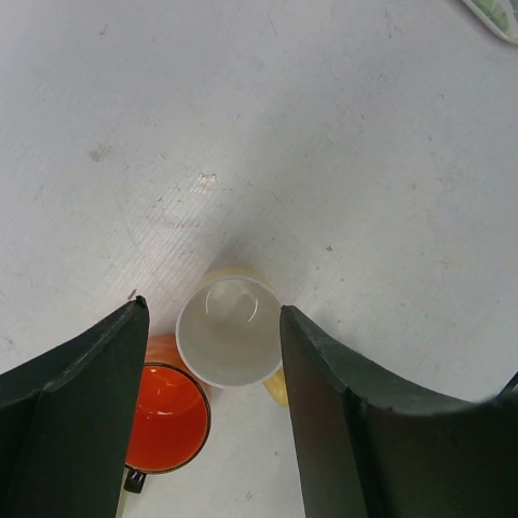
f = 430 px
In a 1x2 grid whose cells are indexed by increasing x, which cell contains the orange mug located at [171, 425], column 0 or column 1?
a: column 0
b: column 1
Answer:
a: column 0
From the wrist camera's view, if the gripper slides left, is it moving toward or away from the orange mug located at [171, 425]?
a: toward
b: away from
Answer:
a: toward
